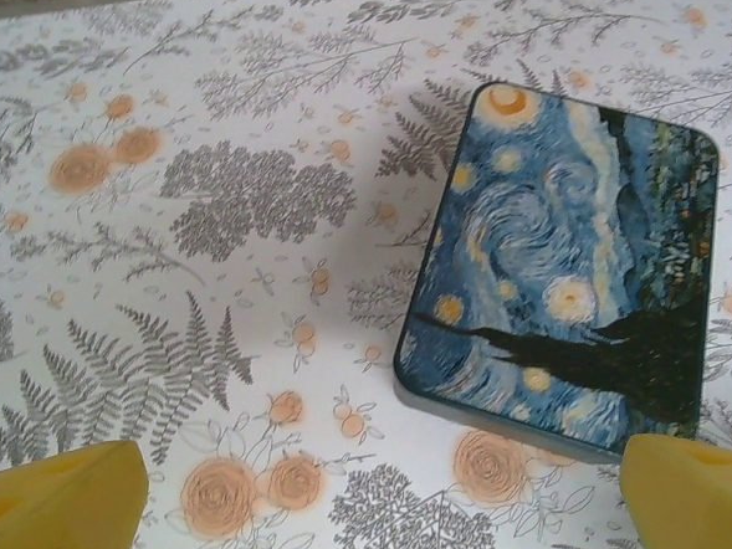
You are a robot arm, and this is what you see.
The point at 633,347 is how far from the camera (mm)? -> 206
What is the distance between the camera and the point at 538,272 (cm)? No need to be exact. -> 22
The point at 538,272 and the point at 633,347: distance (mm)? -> 51
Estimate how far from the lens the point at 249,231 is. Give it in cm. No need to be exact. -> 32
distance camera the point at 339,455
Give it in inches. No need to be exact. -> 10
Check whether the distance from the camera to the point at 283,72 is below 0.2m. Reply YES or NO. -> NO
